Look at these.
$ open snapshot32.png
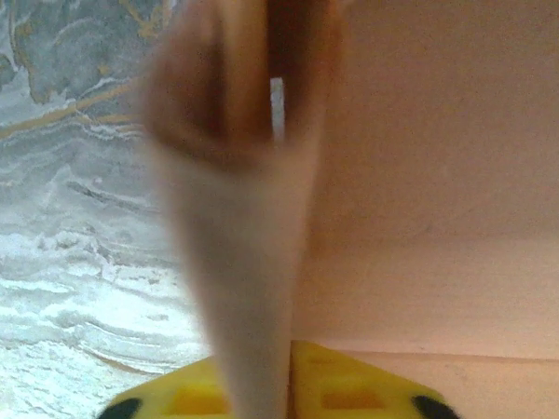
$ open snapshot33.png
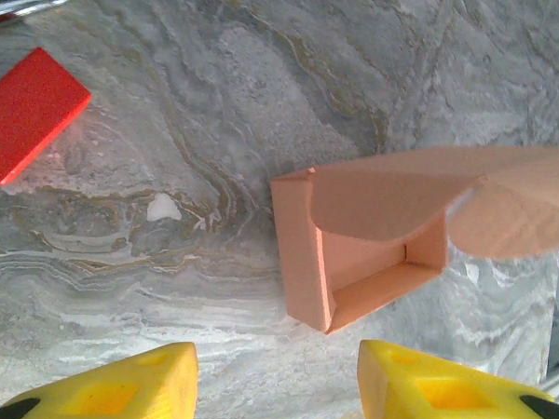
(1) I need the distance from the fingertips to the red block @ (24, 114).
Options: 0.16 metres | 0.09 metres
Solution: 0.16 metres
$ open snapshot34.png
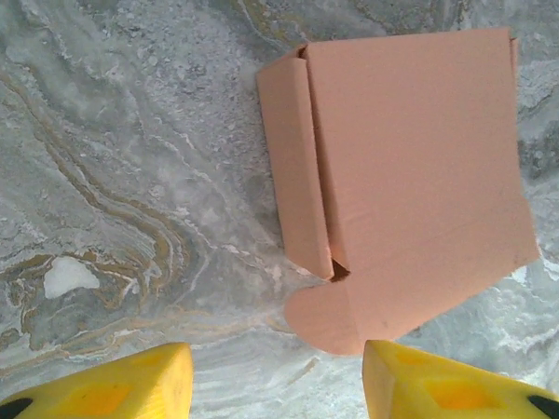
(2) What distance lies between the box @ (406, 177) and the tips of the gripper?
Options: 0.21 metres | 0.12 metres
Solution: 0.12 metres
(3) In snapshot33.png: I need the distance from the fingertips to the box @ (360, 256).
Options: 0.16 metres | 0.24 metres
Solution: 0.24 metres
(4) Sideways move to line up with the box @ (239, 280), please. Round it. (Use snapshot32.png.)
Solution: left by 0.01 metres
